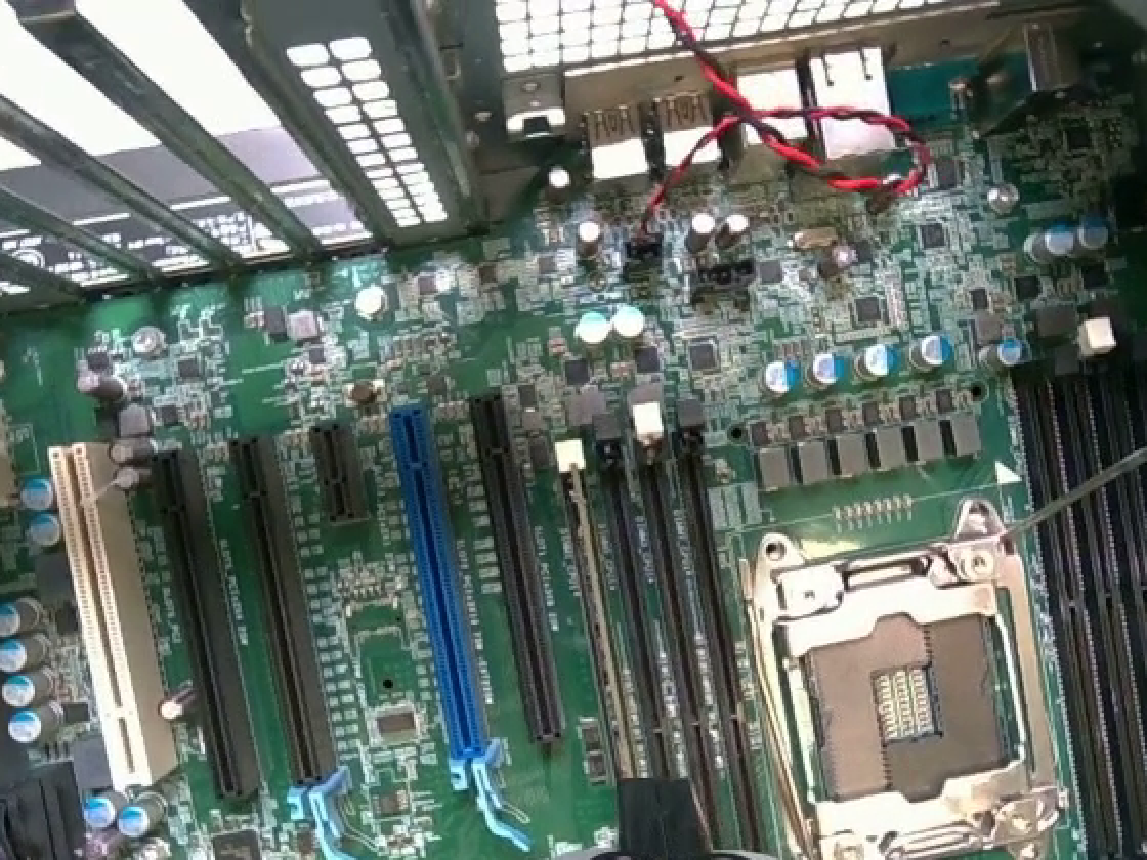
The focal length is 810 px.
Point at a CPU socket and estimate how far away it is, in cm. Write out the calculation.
Pixel: (906, 717)
Edges: (765, 720), (1042, 676)
Apparent span = √((1042 - 765)² + (720 - 676)²) = 280 px
Physical span ≈ 7.8 cm
Depth = focal length × physical span / apparent span = 810 × 7.8 / 280 = 22.6 cm
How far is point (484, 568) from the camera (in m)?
0.214
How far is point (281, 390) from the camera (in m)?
0.211
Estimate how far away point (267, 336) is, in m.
0.211
